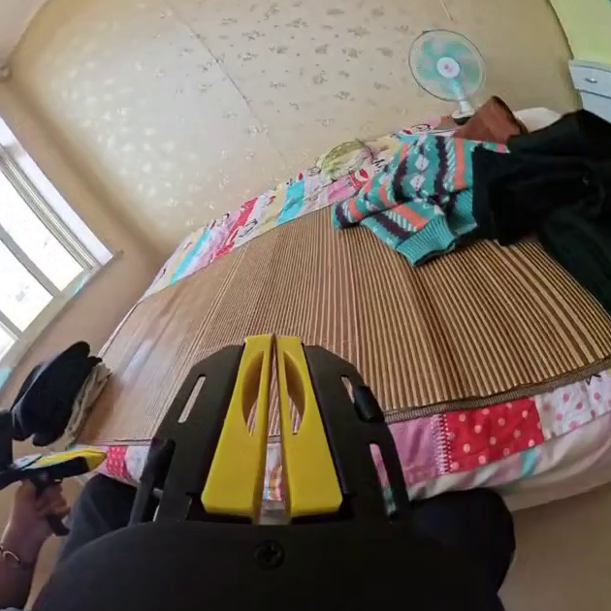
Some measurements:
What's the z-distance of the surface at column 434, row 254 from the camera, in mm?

415 millimeters

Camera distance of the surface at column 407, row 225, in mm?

477 millimeters

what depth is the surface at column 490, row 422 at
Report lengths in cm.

21.8 centimeters

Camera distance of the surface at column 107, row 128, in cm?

140.8 centimeters

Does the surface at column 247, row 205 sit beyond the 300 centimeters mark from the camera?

no

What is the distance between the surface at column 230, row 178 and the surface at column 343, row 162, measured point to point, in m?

0.842 meters

